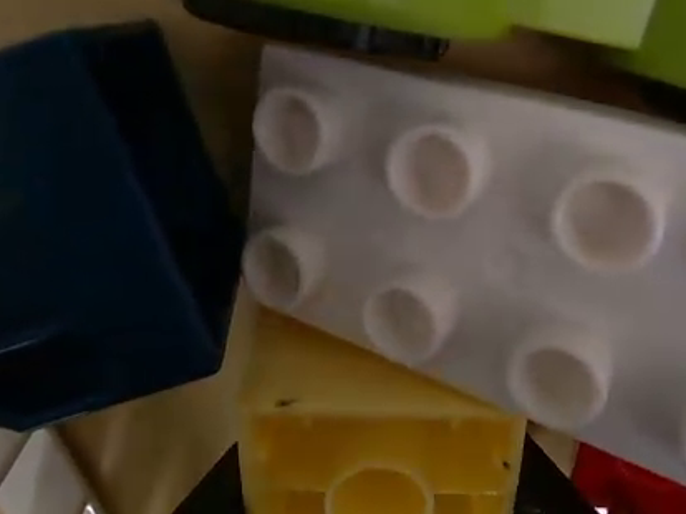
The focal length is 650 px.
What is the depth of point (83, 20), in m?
0.085
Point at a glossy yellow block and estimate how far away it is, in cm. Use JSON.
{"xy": [378, 508], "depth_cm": 7.3}
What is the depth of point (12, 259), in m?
0.062
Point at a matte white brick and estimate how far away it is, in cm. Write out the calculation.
Location: (507, 269)
Endpoints: (531, 416), (599, 108)
Size in pixels = √((599 - 531)² + (416 - 108)²) = 315 px
Actual size ≈ 2.9 cm
Depth = focal length · actual size / size in pixels = 650 · 2.9 / 315 = 6.0 cm
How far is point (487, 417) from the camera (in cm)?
6.6
